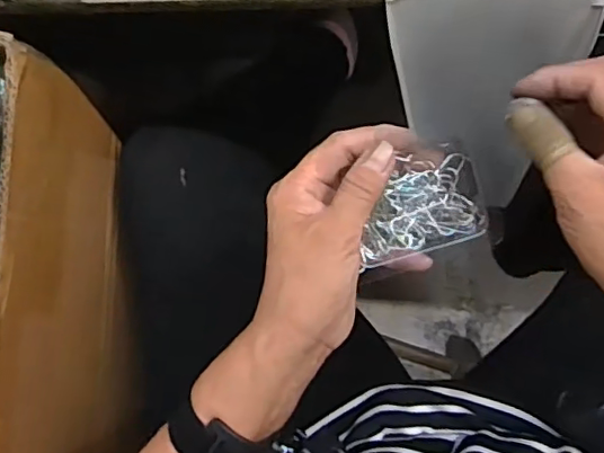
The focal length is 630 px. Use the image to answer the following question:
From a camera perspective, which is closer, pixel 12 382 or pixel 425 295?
pixel 12 382

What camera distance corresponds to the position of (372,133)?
34.7 centimetres

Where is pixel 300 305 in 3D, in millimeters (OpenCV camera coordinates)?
(-1, 40, 320)

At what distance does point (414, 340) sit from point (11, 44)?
841 millimetres

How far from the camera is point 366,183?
33.1 cm

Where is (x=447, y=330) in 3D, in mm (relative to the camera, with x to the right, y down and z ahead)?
(250, 178, 1082)

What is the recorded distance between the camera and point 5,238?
0.401 meters

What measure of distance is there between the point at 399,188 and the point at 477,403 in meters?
0.179

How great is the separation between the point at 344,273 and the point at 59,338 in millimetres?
256

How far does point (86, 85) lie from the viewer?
1.869ft

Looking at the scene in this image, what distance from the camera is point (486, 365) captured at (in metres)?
0.616

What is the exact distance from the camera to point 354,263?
328 millimetres

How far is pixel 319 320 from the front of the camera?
325 millimetres

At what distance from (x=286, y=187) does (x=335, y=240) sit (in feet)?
0.147

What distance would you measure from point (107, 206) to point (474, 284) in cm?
73.4

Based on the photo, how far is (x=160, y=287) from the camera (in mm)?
537

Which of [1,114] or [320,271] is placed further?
[1,114]

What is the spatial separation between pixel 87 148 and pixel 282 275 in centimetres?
25.3

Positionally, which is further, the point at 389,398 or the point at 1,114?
the point at 389,398

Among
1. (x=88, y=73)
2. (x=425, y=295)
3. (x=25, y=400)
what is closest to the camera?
(x=25, y=400)

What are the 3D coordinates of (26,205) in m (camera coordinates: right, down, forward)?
(-0.183, -0.014, 0.419)

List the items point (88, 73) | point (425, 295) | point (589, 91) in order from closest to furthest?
point (589, 91) → point (88, 73) → point (425, 295)

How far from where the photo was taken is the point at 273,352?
326 mm
